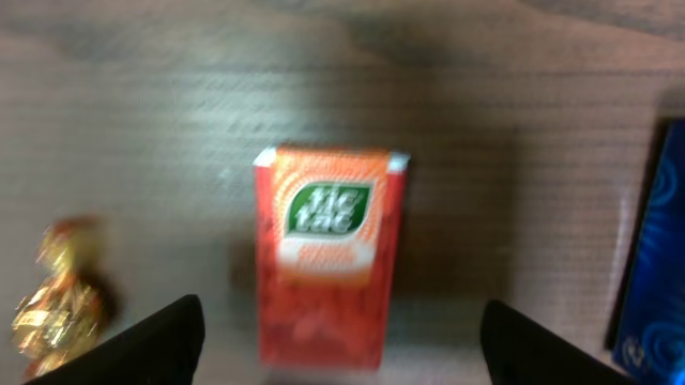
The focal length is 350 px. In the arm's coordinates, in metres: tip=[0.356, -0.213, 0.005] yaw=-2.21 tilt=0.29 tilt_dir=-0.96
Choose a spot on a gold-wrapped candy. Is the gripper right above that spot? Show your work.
Gold-wrapped candy: at (59, 299)
Where the gripper would land: (335, 317)
Gap right in the picture ≈ -0.081 m
Gap up in the picture ≈ 0.002 m
Picture right, in the arm's axes = (cos(yaw), sin(yaw)) = (cos(-2.21), sin(-2.21)) = (-0.597, -0.803)
Picture up, in the arm's axes = (-sin(yaw), cos(yaw)) = (0.803, -0.597)
Move = gap right × picture right + gap up × picture up = -0.081 × (-0.597, -0.803) + 0.002 × (0.803, -0.597) = (0.050, 0.064) m
Goal = tip + move = (0.356, -0.213) + (0.050, 0.064) = (0.406, -0.149) m
Distance to move = √(0.050² + 0.064²) = 0.081 m
Lined up (within 0.02 m)? 0.081 ≥ 0.02, so no
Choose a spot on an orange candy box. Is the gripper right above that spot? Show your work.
Orange candy box: at (330, 251)
Where the gripper would land: (335, 317)
Gap right in the picture ≈ -0.002 m
Gap up in the picture ≈ 0.020 m
Picture right, in the arm's axes = (cos(yaw), sin(yaw)) = (cos(-2.21), sin(-2.21)) = (-0.597, -0.803)
Picture up, in the arm's axes = (-sin(yaw), cos(yaw)) = (0.803, -0.597)
Move = gap right × picture right + gap up × picture up = -0.002 × (-0.597, -0.803) + 0.020 × (0.803, -0.597) = (0.017, -0.010) m
Goal = tip + move = (0.356, -0.213) + (0.017, -0.010) = (0.373, -0.223) m
Distance to move = √(0.017² + (-0.010)²) = 0.01972 m
Lined up (within 0.02 m)? 0.01972 < 0.02, so yes
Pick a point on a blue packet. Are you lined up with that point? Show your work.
Blue packet: at (652, 257)
Where the gripper would land: (335, 317)
Gap right in the picture ≈ 0.092 m
Gap up in the picture ≈ 0.016 m
Picture right, in the arm's axes = (cos(yaw), sin(yaw)) = (cos(-2.21), sin(-2.21)) = (-0.597, -0.803)
Picture up, in the arm's axes = (-sin(yaw), cos(yaw)) = (0.803, -0.597)
Move = gap right × picture right + gap up × picture up = 0.092 × (-0.597, -0.803) + 0.016 × (0.803, -0.597) = (-0.042, -0.083) m
Goal = tip + move = (0.356, -0.213) + (-0.042, -0.083) = (0.314, -0.296) m
Distance to move = √((-0.042)² + (-0.083)²) = 0.093 m
Lined up (within 0.02 m)? 0.093 ≥ 0.02, so no
